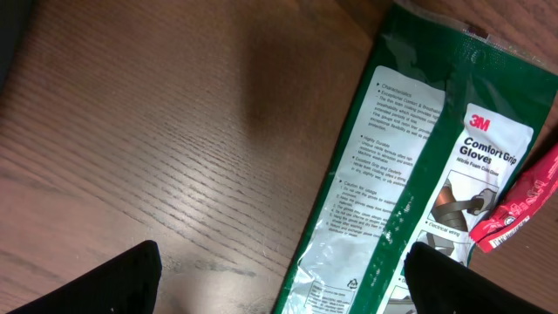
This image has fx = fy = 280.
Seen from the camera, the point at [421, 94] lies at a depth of 19 cm.
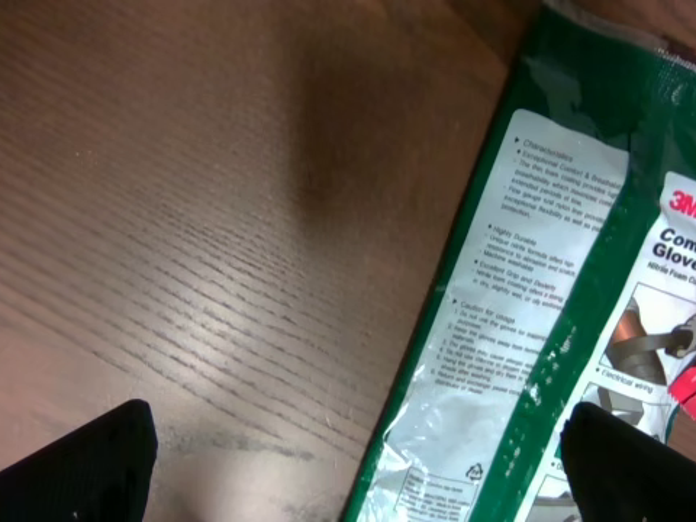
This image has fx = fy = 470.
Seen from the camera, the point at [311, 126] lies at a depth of 19 cm.
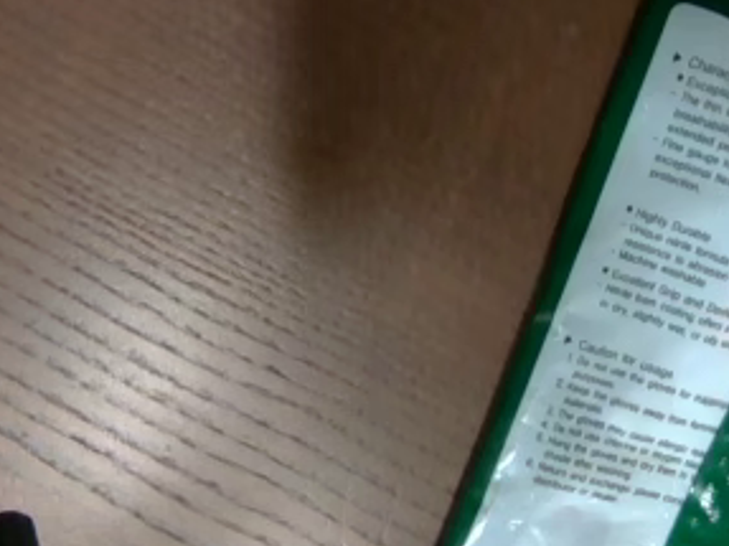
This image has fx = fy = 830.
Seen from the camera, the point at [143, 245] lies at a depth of 20 cm.
